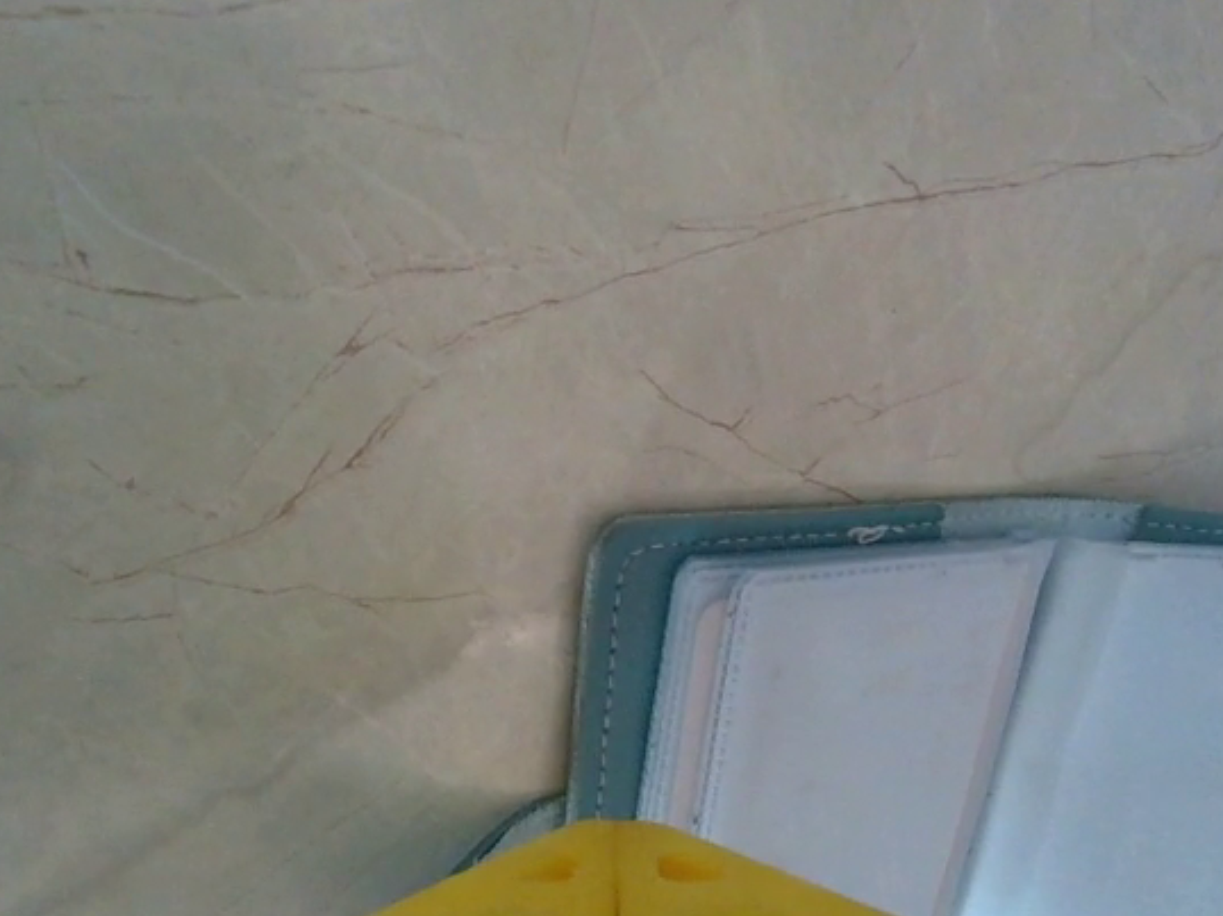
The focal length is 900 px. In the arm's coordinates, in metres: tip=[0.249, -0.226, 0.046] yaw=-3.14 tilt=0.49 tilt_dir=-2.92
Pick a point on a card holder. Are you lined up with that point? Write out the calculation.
Card holder: at (964, 760)
Where the gripper would land: (509, 729)
Offset right in the picture ≈ 0.075 m
Offset up in the picture ≈ -0.022 m
Picture right, in the arm's axes = (cos(yaw), sin(yaw)) = (cos(-3.14), sin(-3.14)) = (-1.000, -0.002)
Picture up, in the arm's axes = (-sin(yaw), cos(yaw)) = (0.002, -1.000)
Move = offset right × picture right + offset up × picture up = 0.075 × (-1.000, -0.002) + (-0.022) × (0.002, -1.000) = (-0.075, 0.022) m
Target = tip + move = (0.249, -0.226) + (-0.075, 0.022) = (0.174, -0.204) m
Distance to move = √((-0.075)² + 0.022²) = 0.078 m
Lined up (within 0.02 m)? 0.078 ≥ 0.02, so no
